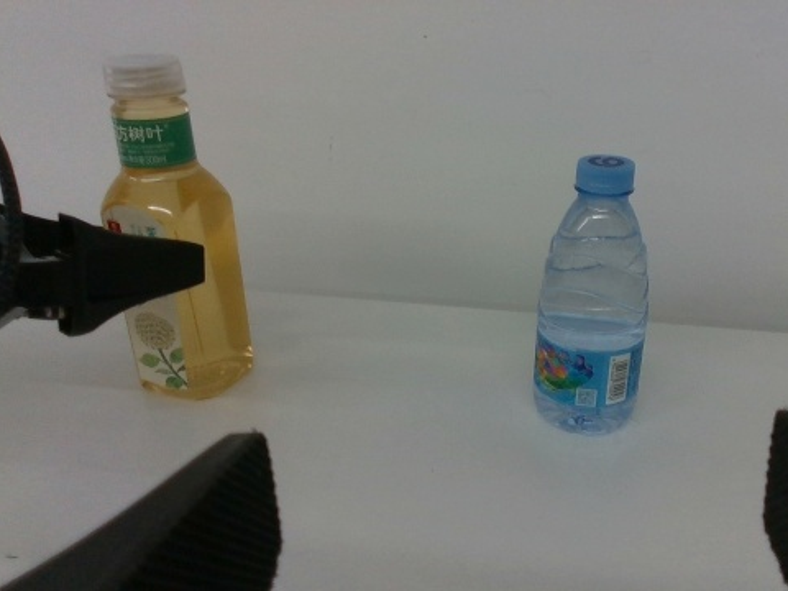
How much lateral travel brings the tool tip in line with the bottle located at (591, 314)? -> Right by 0.051 m.
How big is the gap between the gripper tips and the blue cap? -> 0.327 m.
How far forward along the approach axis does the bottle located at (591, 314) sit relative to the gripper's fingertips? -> 0.308 m.
